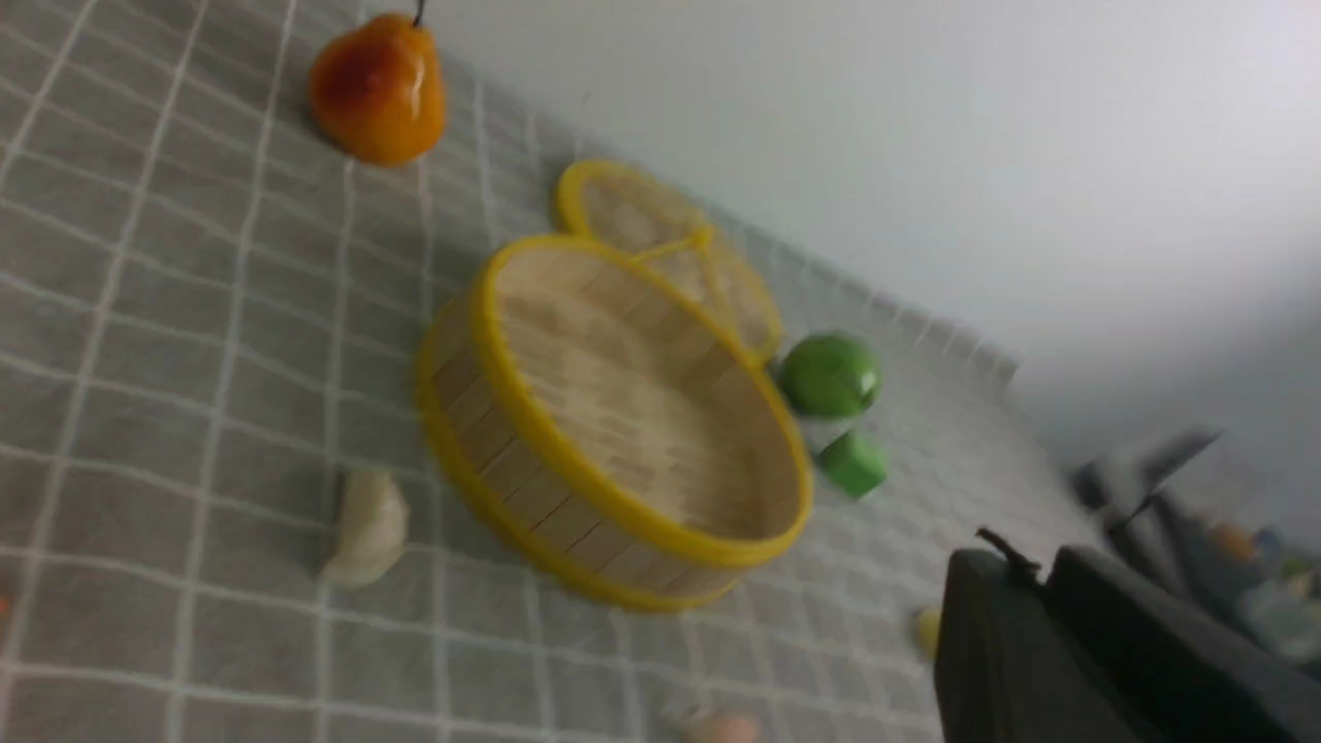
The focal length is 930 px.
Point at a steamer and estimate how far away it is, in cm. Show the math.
Location: (516, 485)
Edge pixels: (450, 303), (773, 558)
Size in pixels = √((773 - 450)² + (558 - 303)²) = 412 px
Real size ≈ 20.9 cm
Depth = focal length · real size / size in pixels = 930 · 20.9 / 412 = 47.2 cm
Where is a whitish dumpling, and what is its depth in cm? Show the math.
Location: (366, 529)
Edge pixels: (354, 588), (383, 468)
Size in pixels = √((383 - 354)² + (588 - 468)²) = 123 px
Real size ≈ 5.3 cm
Depth = focal length · real size / size in pixels = 930 · 5.3 / 123 = 40.1 cm
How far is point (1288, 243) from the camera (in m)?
1.035
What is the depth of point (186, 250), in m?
0.428
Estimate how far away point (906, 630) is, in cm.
65.2
